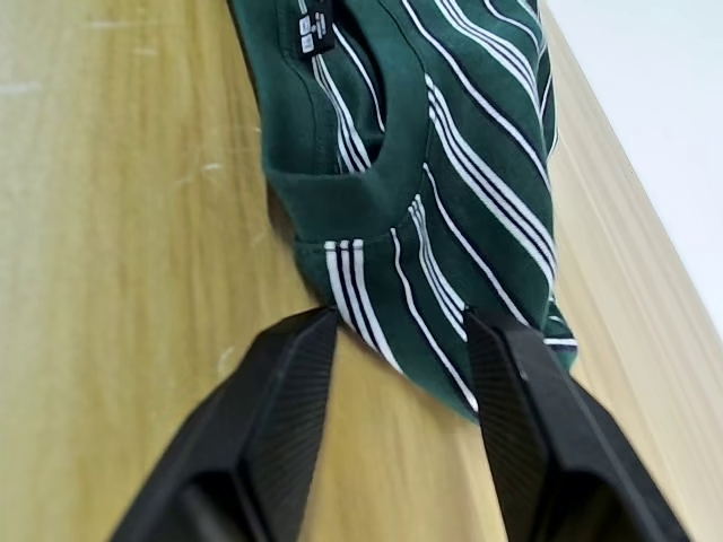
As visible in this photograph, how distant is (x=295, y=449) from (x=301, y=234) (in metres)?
0.064

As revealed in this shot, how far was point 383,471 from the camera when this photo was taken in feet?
0.361

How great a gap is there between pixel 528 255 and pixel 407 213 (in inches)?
2.00

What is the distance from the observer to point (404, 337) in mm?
116

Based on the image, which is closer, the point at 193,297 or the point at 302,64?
the point at 193,297

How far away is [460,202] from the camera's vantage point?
0.138 metres

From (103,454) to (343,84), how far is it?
14.1 centimetres

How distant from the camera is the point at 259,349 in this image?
7.1cm

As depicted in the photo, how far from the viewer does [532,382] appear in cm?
6.2

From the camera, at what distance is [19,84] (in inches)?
3.58

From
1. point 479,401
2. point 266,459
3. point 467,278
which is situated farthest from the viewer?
point 467,278

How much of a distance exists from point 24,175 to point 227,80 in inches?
2.71

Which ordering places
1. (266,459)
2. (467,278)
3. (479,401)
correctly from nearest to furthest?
(266,459), (479,401), (467,278)

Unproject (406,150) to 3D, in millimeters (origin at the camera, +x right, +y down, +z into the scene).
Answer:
(15, -56, 136)

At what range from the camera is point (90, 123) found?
96 mm

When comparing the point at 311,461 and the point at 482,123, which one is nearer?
the point at 311,461

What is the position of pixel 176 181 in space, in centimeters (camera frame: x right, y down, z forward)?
(-5.6, -3.2, 10.2)

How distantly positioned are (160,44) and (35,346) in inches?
4.01

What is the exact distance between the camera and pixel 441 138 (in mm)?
142

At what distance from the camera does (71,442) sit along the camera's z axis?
76 millimetres

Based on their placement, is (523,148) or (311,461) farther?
(523,148)

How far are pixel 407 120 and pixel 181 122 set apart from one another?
0.271 feet

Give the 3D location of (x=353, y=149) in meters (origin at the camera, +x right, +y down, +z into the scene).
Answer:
(-0.005, -0.052, 0.126)
